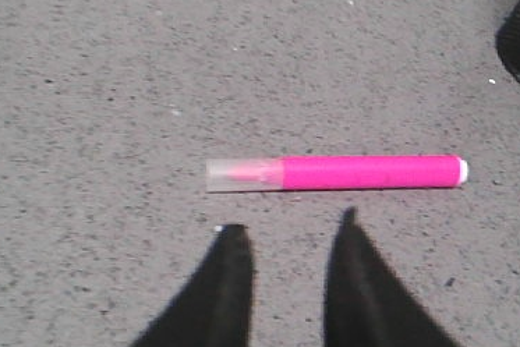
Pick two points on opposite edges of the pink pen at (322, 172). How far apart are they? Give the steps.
Actual span ≈ 13.0 cm
Endpoints: (206, 175), (467, 170)
Span in the image = sqrt((467 - 206)^2 + (175 - 170)^2) = 261 px
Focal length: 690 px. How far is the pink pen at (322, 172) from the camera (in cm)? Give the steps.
Depth = focal length * actual span / span in the image = 690 * 13.0 / 261 = 34.4 cm
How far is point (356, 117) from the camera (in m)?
0.369
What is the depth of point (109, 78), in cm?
34.9
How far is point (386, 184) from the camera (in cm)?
33.4
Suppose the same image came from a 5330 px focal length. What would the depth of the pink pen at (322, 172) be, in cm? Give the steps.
Depth = focal length * actual span / span in the image = 5330 * 13.0 / 261 = 265.5 cm
